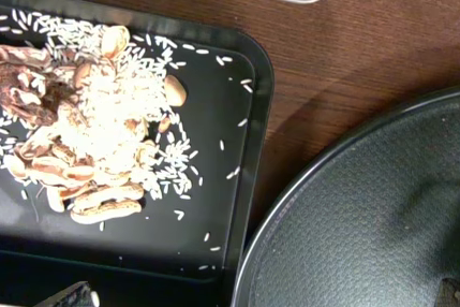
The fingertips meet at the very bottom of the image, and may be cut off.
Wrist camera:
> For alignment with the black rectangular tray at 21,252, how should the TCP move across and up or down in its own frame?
18.0 cm left; 8.9 cm down
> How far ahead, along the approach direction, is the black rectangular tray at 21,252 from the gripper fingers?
13.1 cm
